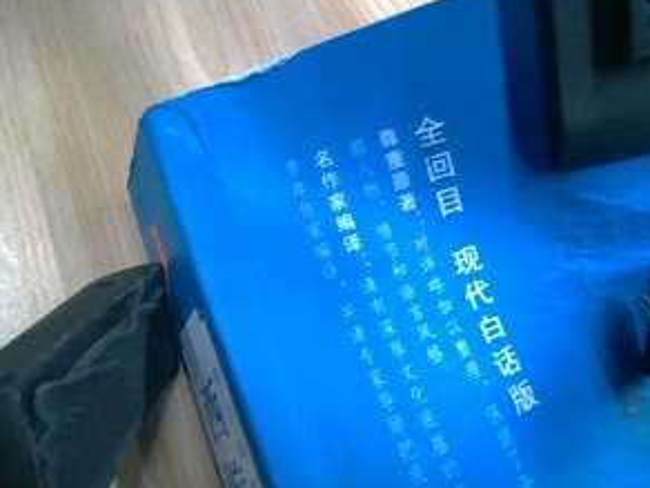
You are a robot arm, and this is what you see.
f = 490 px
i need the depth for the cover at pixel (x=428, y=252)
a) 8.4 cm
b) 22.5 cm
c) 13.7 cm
a)
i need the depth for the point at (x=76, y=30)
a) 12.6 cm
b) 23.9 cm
a)
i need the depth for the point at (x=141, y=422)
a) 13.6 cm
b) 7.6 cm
b)
